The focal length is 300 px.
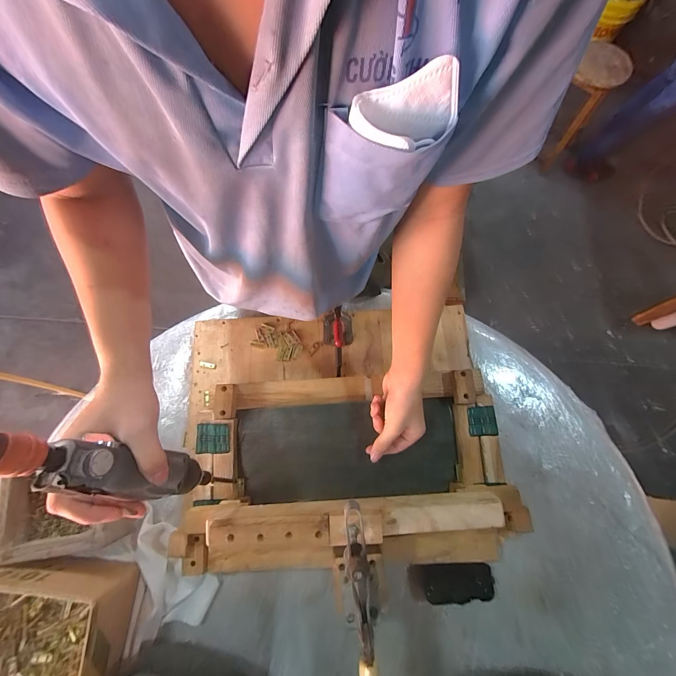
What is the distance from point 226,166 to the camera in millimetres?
210

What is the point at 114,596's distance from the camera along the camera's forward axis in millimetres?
442

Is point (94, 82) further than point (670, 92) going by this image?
No

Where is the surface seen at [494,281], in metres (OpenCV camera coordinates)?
(0.855, -0.311, 1.665)

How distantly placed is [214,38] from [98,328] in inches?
11.40

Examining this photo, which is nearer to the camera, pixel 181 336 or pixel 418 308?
pixel 418 308

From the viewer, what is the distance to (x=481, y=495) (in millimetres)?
428

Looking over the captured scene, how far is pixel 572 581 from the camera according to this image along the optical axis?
0.508m

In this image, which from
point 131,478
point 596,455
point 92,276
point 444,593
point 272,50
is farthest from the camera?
point 596,455

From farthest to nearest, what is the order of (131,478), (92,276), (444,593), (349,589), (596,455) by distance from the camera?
(596,455)
(444,593)
(349,589)
(92,276)
(131,478)

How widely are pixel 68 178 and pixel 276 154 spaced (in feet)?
0.752

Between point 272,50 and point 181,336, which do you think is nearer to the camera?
point 272,50

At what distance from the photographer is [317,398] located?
1.739 feet

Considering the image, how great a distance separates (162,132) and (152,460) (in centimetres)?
27.4

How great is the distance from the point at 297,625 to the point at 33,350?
171.4 cm

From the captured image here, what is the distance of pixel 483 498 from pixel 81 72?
22.30 inches

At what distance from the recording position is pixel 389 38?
0.160 meters

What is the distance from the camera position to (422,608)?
489 mm

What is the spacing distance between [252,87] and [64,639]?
2.519 ft

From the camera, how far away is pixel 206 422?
511 mm

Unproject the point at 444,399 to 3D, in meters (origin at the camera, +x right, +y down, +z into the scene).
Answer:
(0.185, 0.107, 0.527)

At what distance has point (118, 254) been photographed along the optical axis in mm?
347

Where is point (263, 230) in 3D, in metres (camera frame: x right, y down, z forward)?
(-0.072, -0.104, 0.294)
